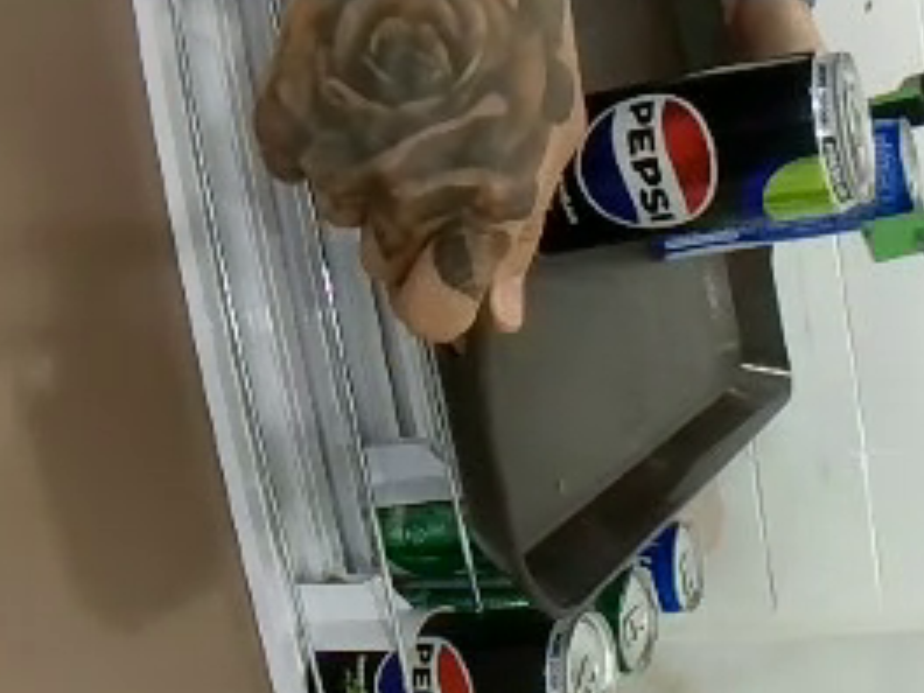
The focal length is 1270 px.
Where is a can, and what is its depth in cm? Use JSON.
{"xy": [474, 673], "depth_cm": 53.3}
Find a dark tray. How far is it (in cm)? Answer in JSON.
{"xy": [645, 369], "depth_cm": 62.3}
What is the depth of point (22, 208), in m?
0.443
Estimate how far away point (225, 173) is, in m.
0.545
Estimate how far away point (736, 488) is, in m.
2.128
